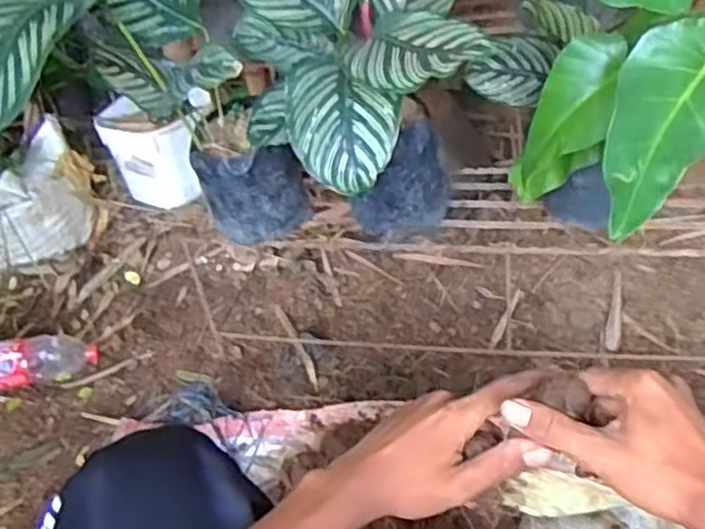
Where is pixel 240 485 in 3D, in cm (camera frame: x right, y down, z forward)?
(-7.6, 15.0, 50.1)

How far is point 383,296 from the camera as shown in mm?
1442

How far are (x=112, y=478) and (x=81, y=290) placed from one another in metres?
1.237

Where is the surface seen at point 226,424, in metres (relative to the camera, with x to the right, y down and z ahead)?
(-0.203, 0.257, 1.188)

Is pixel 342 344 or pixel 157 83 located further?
pixel 342 344

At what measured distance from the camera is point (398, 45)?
0.850m

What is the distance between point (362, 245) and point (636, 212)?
96.6 cm

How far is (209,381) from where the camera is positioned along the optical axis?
1.295 m

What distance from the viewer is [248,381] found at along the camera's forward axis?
1.298 metres

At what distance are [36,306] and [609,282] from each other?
1.197 metres

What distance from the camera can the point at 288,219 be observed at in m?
1.134

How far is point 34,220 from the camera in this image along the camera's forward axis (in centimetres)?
170.7

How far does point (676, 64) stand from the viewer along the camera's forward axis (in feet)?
2.196

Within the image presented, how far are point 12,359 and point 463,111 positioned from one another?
111.9 cm

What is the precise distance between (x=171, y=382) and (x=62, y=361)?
0.807 feet

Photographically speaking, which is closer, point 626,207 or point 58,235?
point 626,207

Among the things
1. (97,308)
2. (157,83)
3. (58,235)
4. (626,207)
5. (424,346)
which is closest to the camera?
(626,207)

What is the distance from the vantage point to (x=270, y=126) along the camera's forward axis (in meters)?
1.039

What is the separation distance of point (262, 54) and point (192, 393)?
587 mm

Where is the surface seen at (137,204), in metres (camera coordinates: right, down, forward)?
(-0.570, -0.159, 1.943)

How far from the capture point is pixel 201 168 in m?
1.087

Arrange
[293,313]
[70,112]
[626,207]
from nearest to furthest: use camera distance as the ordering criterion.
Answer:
[626,207], [293,313], [70,112]
